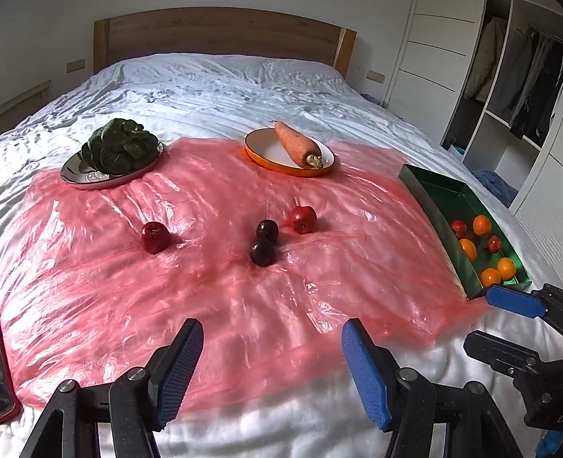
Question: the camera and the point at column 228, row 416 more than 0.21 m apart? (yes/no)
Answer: No.

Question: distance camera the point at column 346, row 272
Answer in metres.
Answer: Roughly 0.254 m.

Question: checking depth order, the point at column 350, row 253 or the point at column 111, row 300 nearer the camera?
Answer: The point at column 111, row 300.

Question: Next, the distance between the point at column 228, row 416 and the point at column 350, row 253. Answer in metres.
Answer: Roughly 0.203 m.

